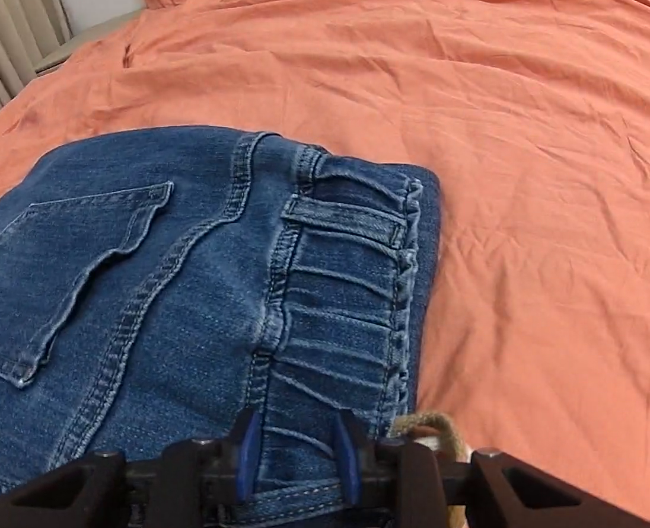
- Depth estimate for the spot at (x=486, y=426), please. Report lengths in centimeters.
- 14.6 centimeters
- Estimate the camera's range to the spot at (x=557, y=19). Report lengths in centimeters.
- 42.6 centimeters
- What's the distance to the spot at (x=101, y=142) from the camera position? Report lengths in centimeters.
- 28.2 centimeters
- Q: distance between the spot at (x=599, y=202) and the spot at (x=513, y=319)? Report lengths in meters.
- 0.103 meters
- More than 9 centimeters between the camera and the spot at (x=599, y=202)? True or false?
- true
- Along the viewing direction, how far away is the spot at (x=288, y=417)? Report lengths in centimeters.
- 13.7 centimeters
